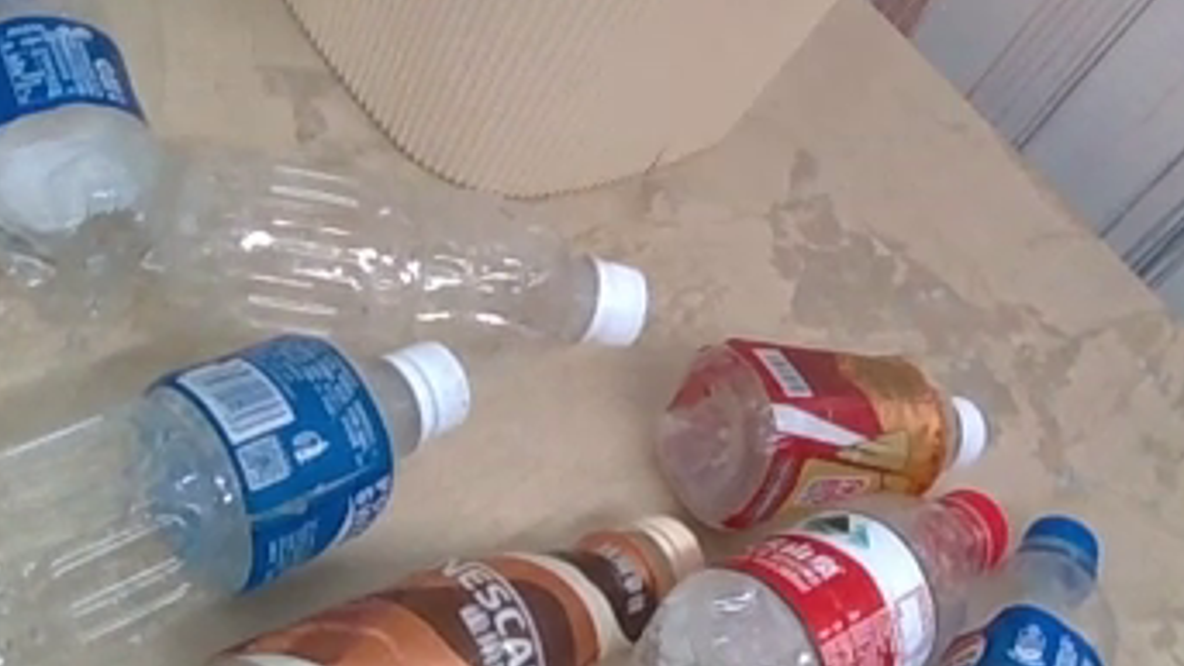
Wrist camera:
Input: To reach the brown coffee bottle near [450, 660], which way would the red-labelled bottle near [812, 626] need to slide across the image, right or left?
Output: left
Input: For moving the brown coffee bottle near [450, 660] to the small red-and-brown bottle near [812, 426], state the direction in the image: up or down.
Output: up
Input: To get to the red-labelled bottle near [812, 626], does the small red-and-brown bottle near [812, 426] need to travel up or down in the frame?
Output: down
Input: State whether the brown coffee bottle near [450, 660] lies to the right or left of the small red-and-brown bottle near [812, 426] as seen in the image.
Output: left
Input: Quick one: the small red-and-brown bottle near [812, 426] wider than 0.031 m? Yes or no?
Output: yes
